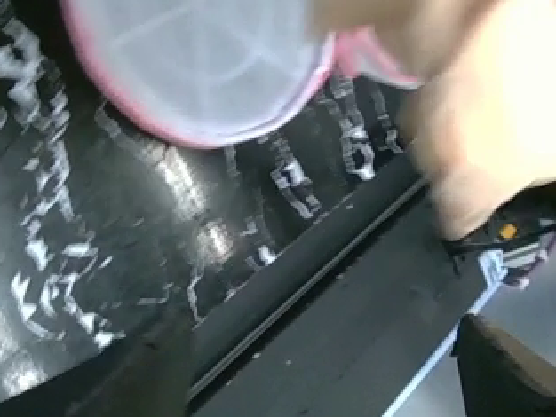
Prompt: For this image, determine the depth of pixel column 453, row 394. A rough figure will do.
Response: Roughly 57 centimeters from the viewpoint.

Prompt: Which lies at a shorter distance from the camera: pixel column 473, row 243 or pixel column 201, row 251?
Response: Pixel column 201, row 251 is nearer.

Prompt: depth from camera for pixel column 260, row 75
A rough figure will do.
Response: Depth: 41 centimeters.

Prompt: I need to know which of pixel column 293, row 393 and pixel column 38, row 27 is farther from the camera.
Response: The more distant is pixel column 293, row 393.

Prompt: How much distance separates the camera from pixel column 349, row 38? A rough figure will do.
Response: That's 41 centimeters.

